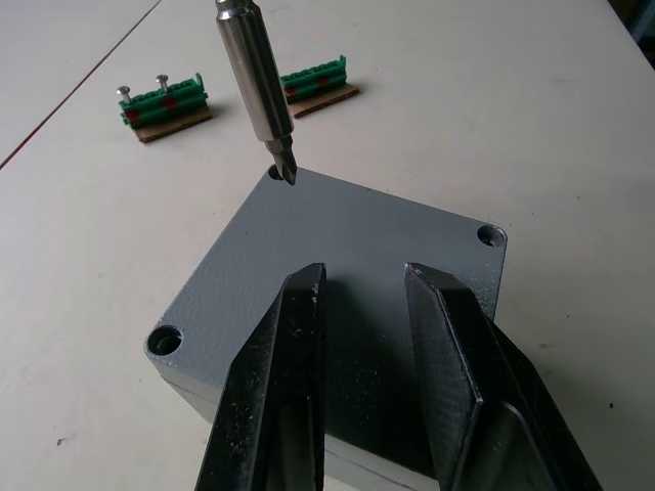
I'd like to know the distance between the lid at (348,252) and the point at (290,311).
Answer:
3.9 centimeters
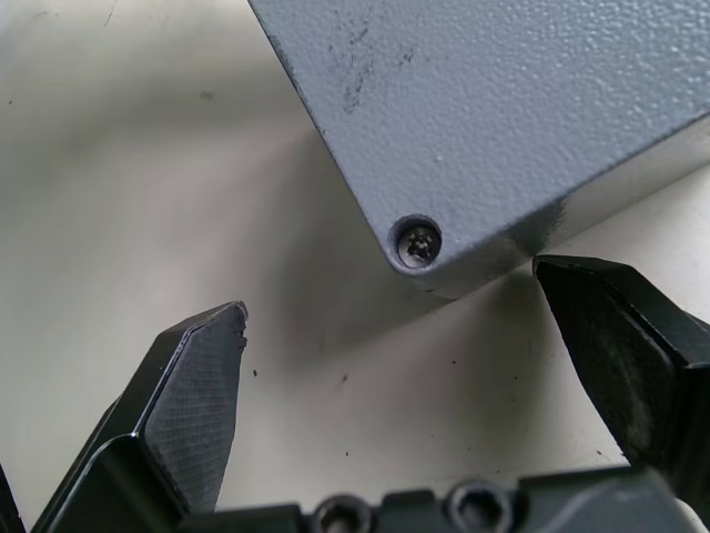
I'd like to know the distance between the point at (325,16) and the screw at (418,241).
Answer:
4.6 centimeters
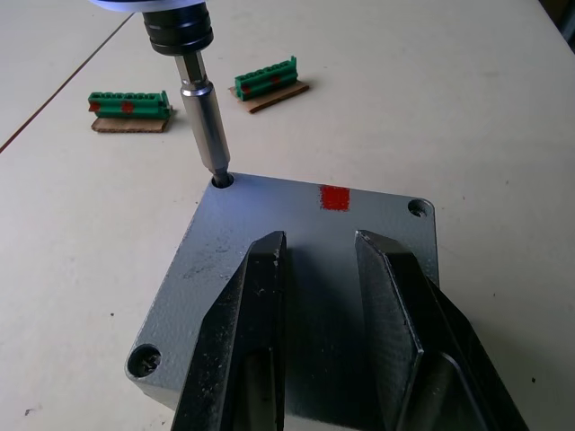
I'd like to know the distance between the lid at (296,270) and the point at (22,272).
Answer:
14.4 centimeters
